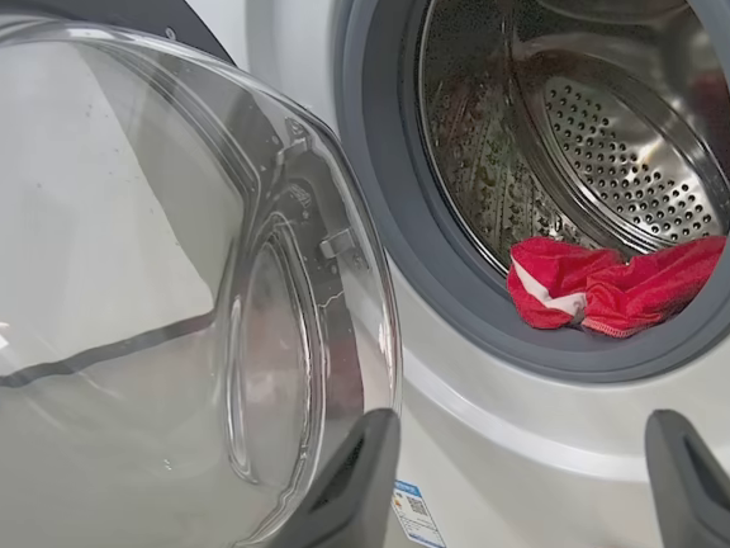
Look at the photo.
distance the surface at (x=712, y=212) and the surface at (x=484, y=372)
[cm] Roughly 33.4 cm
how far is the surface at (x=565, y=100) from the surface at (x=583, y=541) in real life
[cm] Roughly 46.8 cm
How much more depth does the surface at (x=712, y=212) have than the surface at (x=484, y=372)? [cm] Roughly 10.8 cm
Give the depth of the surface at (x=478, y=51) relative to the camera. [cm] Roughly 64.1 cm
